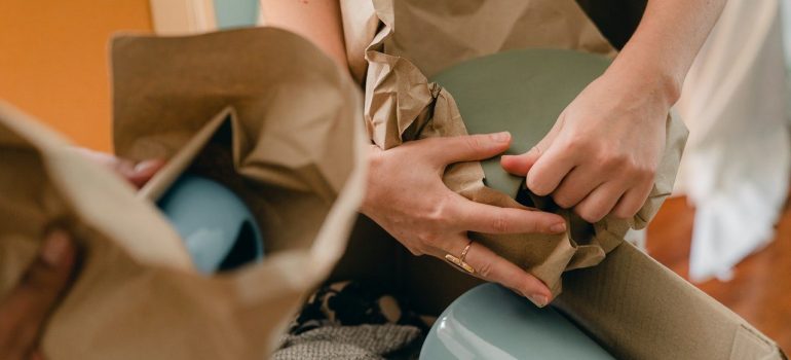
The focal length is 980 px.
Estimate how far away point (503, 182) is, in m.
0.81
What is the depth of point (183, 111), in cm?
61.6
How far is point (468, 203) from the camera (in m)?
0.80
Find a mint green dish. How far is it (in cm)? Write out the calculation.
Location: (517, 97)
Endpoints: (465, 126), (599, 56)
Apparent size = √((599 - 465)² + (126 - 56)²) = 151 px
Real size ≈ 13.2 cm
Distance = focal length · real size / apparent size = 980 · 13.2 / 151 = 85.7 cm
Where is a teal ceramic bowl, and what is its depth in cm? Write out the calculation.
Location: (213, 224)
Endpoints: (174, 183), (250, 261)
Apparent size = √((250 - 174)² + (261 - 183)²) = 109 px
Real size ≈ 6.5 cm
Distance = focal length · real size / apparent size = 980 · 6.5 / 109 = 58.4 cm
